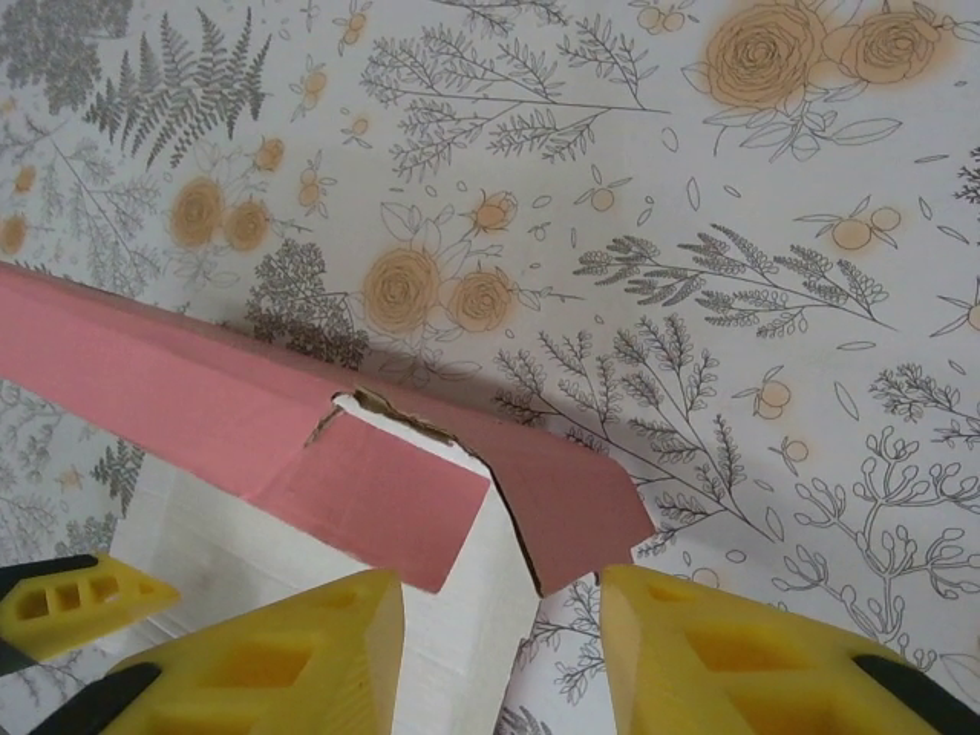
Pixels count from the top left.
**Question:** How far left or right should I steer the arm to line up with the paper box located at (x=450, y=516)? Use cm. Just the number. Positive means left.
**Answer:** 0.9

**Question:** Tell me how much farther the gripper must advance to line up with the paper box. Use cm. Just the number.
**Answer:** 1.9

